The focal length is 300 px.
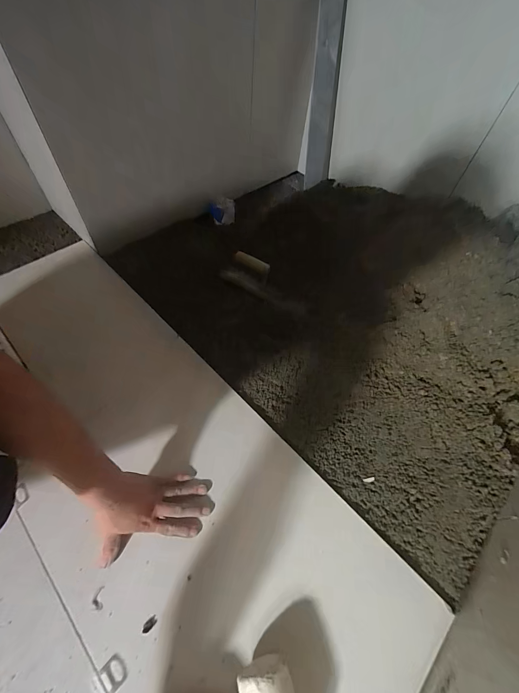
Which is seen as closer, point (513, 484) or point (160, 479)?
point (160, 479)

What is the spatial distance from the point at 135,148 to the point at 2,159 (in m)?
1.024

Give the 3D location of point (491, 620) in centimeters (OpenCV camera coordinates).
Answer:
(31.8, 37.5, 40.9)

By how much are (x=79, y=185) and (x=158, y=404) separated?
554 millimetres

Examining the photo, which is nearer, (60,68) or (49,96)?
(60,68)

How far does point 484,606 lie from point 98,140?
1019 millimetres

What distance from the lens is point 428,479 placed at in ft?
1.912

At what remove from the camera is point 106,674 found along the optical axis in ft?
1.338

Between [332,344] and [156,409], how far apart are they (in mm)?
486

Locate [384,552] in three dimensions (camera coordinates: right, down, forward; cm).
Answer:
(20.9, 34.5, 49.9)

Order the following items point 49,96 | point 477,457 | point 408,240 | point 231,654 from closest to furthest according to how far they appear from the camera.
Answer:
point 231,654 < point 49,96 < point 477,457 < point 408,240

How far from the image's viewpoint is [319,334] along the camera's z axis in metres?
0.784

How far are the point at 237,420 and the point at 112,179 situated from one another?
611 mm

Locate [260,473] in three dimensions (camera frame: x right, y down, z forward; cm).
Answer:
(0.1, 24.6, 57.9)

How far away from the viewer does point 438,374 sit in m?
0.695

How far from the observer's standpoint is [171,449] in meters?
0.591

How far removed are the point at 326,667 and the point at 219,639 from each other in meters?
0.155

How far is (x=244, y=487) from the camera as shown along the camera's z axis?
569 millimetres

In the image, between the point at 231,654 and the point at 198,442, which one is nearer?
the point at 231,654

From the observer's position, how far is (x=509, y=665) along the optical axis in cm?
34.6

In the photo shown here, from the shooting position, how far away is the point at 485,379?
69.4 cm

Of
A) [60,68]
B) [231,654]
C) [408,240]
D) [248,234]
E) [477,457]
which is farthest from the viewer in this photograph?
[248,234]

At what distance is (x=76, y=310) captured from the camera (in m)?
0.702
